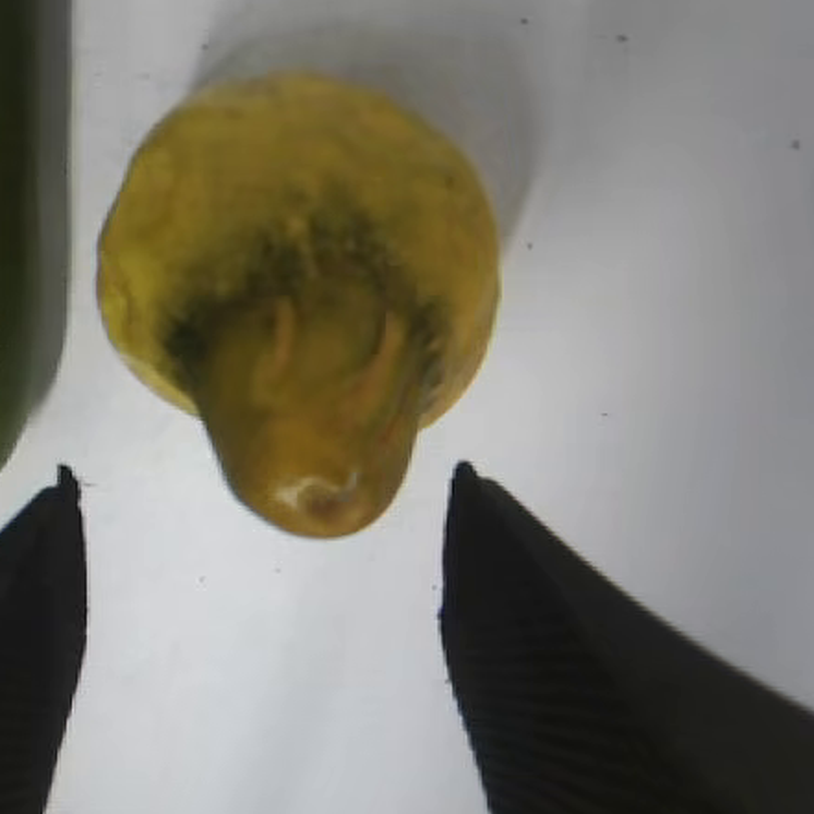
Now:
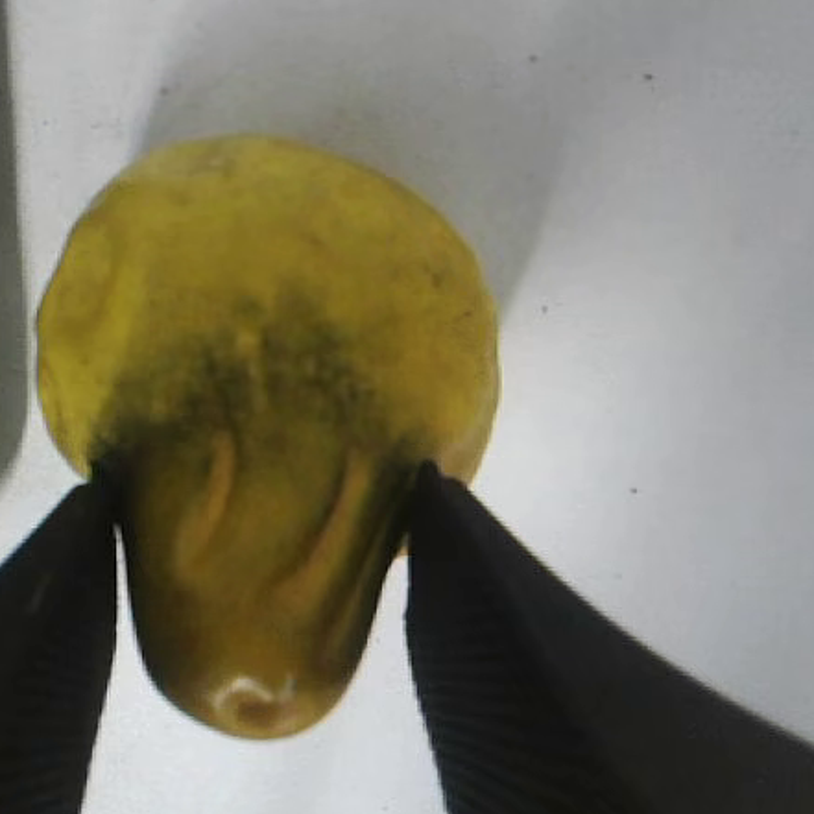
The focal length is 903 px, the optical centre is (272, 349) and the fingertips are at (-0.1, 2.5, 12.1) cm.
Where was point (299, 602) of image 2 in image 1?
[358, 415]
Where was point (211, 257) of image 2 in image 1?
[263, 159]
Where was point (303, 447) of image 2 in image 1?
[350, 305]
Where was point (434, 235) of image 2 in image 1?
[444, 150]
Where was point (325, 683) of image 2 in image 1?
[381, 485]
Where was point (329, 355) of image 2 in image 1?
[366, 235]
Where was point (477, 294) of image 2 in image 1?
[477, 204]
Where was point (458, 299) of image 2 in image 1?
[467, 199]
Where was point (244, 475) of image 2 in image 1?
[304, 326]
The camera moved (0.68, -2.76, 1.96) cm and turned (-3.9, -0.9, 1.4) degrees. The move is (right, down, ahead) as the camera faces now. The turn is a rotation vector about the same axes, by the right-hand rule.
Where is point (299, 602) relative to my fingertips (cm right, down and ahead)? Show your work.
In image 1: (358, 415)
Lens distortion: small
With the camera's turn undone = (358, 415) rotated by (3.9, 0.9, -1.4) degrees = (373, 351)
Disparity in y = 351 - 602 = -251 px
Pixels from centre = 351 - 349 = 2 px
Depth = (focal length * move down - pixels from centre * move ahead) / disparity = (903 * (-2.76) - 2 * 1.96) / (-251) = (-2492.28 - 3.92) / (-251) = -2496.2 / (-251) = 9.9 cm
Right of the camera = (x - centre x) * depth / focal length = (299 - 272) * 9.9 / 903 = 0.3 cm
Down from the camera = (y - centre y) * depth / focal length = (602 - 349) * 9.9 / 903 = 2.8 cm
Offset = (right, down, depth) - fingertips = (0.3, 2.8, 9.9) - (-0.1, 2.5, 12.1) = (0.4, 0.3, -2.2) cm
Between the fingers? yes
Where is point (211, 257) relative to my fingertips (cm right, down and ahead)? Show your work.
In image 1: (263, 159)
Lens distortion: small
With the camera's turn undone = (263, 159) rotated by (3.9, 0.9, -1.4) degrees = (272, 94)
Disparity in y = 94 - 257 = -163 px
Pixels from centre = 94 - 349 = -255 px
Depth = (focal length * move down - pixels from centre * move ahead) / disparity = (903 * (-2.76) - (-255) * 1.96) / (-163) = (-2492.28 - (-499.8)) / (-163) = -1992.48 / (-163) = 12.2 cm
Right of the camera = (x - centre x) * depth / focal length = (211 - 272) * 12.2 / 903 = -0.8 cm
Down from the camera = (y - centre y) * depth / focal length = (257 - 349) * 12.2 / 903 = -1.2 cm
Offset = (right, down, depth) - fingertips = (-0.8, -1.2, 12.2) - (-0.1, 2.5, 12.1) = (-0.7, -3.7, 0.1) cm
Between the fingers? no
